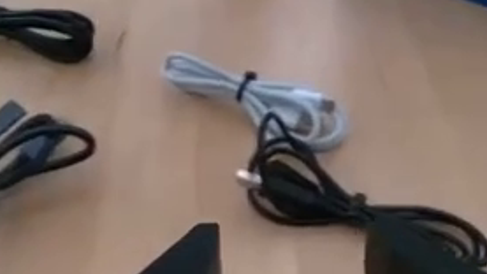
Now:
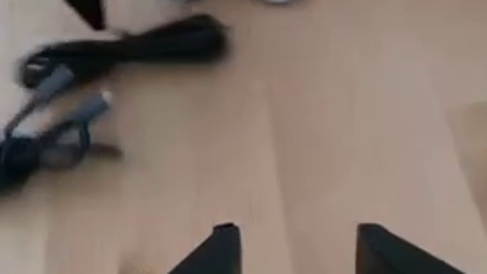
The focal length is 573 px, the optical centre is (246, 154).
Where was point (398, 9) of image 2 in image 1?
[452, 157]
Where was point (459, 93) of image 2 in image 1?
out of view
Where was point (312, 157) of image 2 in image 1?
out of view
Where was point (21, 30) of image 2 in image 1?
out of view
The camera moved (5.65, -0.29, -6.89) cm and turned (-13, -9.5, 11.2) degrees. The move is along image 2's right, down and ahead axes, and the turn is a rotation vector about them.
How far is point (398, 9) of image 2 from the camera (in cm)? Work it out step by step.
Same point in image 1: (452, 157)
Lens distortion: small
Without the rotation = (452, 157) rotated by (13, 9.5, -11.2) degrees = (559, -35)
Disparity in x = 559 - 398 = 161 px
Pixels from centre = 559 - 246 = 313 px
Depth = (focal length * move right - pixels from centre * move ahead) / disparity = (573 * 5.65 - 313 * (-6.89)) / 161 = (3237.45 - (-2156.57)) / 161 = 5394.02 / 161 = 33.5 cm
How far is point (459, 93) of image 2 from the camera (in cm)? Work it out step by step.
Same point in image 1: out of view, so can't triangulate
Estimated depth ~ 29.9 cm
